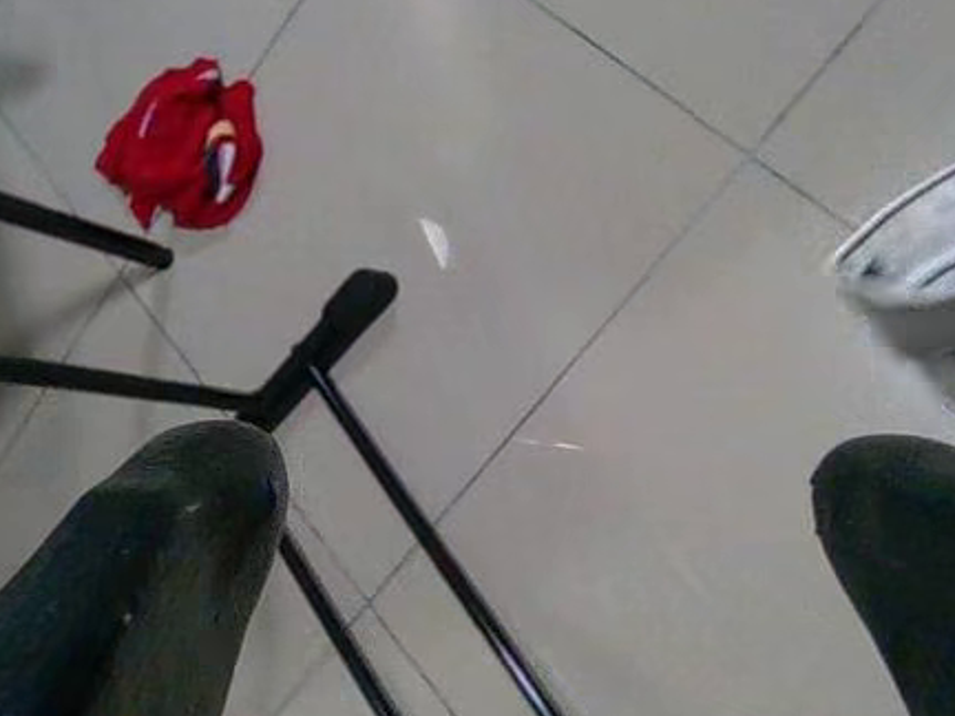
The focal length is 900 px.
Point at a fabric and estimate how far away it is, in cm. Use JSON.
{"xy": [184, 149], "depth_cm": 104.0}
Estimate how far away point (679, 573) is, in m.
0.78
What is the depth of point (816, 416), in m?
0.74
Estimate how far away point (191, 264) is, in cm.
108.0
